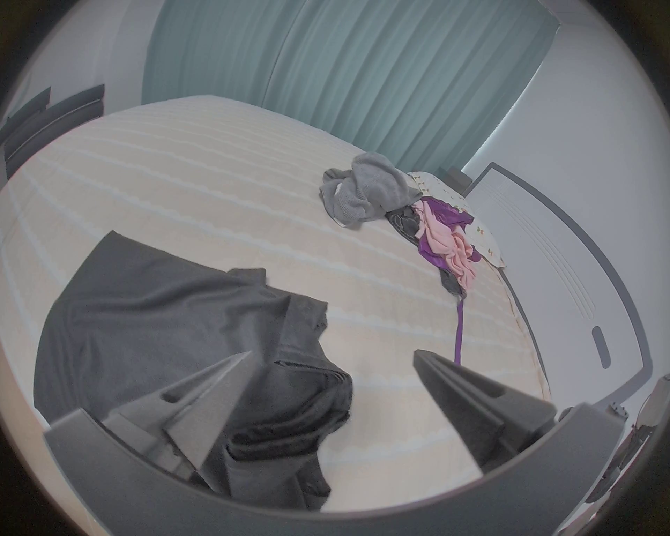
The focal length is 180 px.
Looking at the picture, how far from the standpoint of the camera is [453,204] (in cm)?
66.8

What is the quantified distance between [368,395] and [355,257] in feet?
0.661

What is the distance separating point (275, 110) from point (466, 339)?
171.8cm

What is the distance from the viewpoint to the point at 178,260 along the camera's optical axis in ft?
0.505

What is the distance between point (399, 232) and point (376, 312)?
26.2 centimetres

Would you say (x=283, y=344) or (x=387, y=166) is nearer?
(x=283, y=344)

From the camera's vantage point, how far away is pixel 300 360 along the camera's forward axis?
15.6 cm

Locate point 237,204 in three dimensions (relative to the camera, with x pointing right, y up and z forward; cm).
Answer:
(-15.3, 10.1, 25.5)

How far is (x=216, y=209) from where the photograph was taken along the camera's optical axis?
23.1cm

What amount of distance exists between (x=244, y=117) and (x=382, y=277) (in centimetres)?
85.7

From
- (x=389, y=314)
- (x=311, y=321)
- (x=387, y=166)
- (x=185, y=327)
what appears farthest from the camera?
(x=387, y=166)

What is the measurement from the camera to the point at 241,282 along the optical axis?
0.550 ft

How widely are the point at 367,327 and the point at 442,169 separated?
168.7 cm

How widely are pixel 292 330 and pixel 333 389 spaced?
6.8 centimetres

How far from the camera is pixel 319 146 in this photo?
64.8cm

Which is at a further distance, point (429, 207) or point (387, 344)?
point (429, 207)

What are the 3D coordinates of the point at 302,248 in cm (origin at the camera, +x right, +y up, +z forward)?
(-4.6, 2.9, 25.8)

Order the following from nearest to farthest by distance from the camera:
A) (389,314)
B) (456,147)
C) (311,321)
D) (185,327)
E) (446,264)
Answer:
1. (185,327)
2. (311,321)
3. (389,314)
4. (446,264)
5. (456,147)

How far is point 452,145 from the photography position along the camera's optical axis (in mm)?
1125

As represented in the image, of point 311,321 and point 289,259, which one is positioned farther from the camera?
point 289,259

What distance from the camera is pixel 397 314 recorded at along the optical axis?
25.9 centimetres

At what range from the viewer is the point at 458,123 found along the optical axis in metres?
0.973

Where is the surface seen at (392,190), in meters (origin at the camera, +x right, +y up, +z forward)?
(0.128, 0.172, 0.372)
